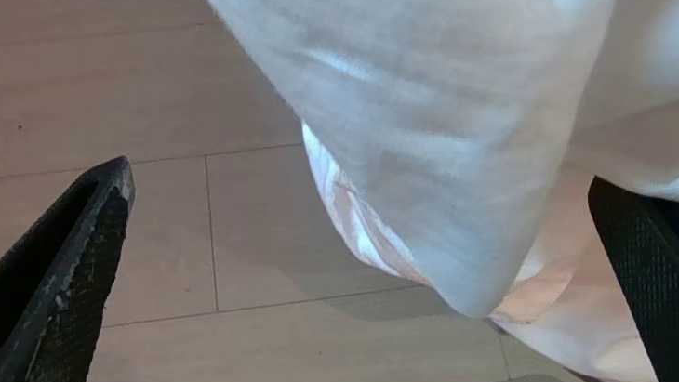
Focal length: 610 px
**Is point (x=40, y=132) nearer than 160 centimeters to the camera or not?**
yes

**Tell me how much more distant point (x=82, y=65) is than point (x=278, y=337). Use a full sentence.**
The offset in depth of point (x=82, y=65) relative to point (x=278, y=337) is 13.3 centimeters.

**camera to point (x=159, y=183) distance pls
Use a full sentence.**
Measured from the camera, point (x=159, y=183) is 75.6 centimeters away.

